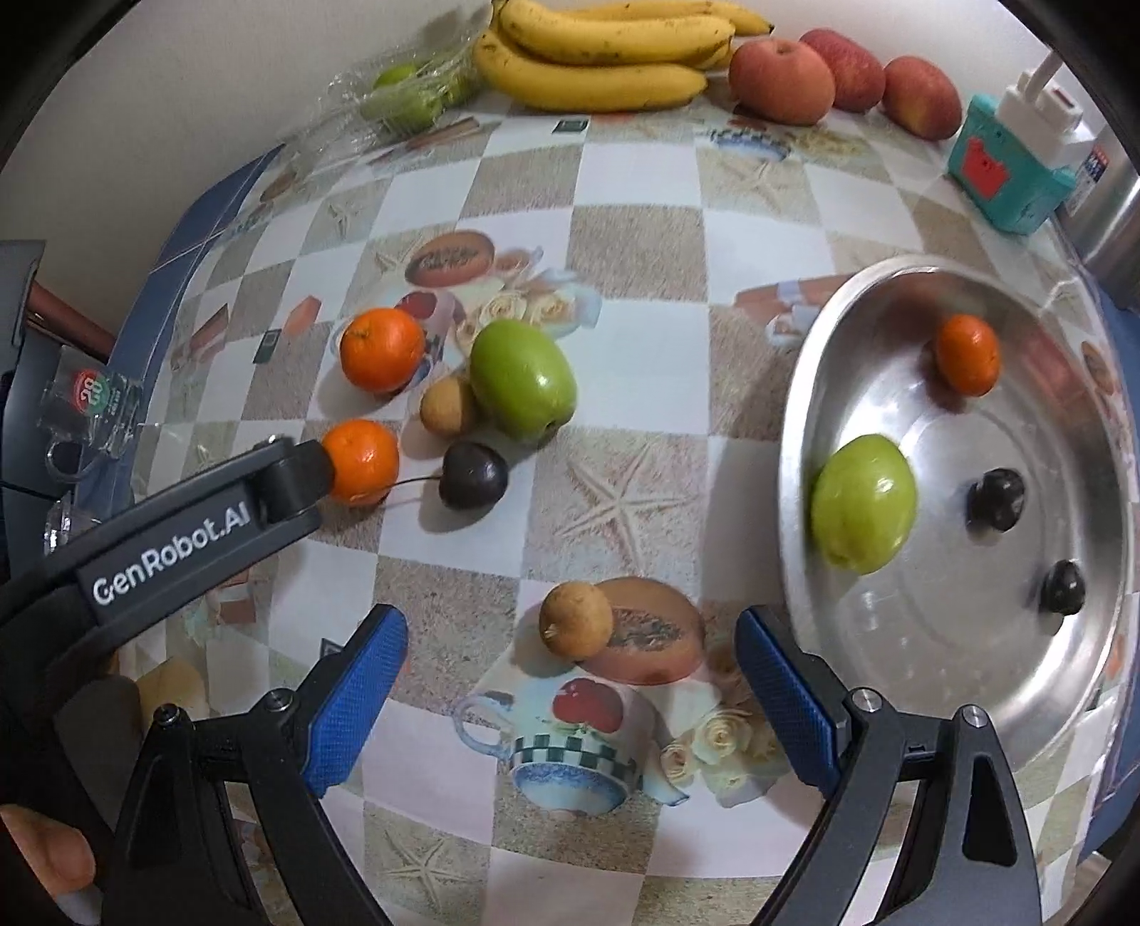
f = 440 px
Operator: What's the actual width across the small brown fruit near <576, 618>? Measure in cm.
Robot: Maybe 2.4 centimetres.
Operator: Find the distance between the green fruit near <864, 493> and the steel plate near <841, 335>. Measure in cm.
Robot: 6.1 centimetres
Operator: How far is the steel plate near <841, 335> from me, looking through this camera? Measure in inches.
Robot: It's about 5.1 inches away.
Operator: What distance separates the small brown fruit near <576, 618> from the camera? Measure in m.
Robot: Estimated at 0.132 metres.
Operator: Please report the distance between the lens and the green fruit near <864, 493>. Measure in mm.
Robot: Depth: 113 millimetres.
